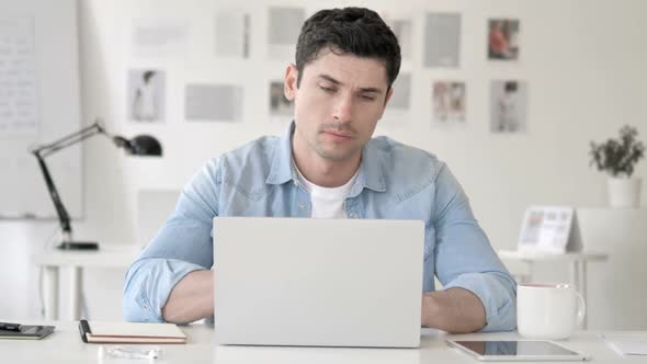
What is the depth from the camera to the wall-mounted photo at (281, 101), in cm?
480.1
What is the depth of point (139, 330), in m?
1.432
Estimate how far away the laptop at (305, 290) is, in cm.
134.2
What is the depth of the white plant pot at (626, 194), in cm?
431.2
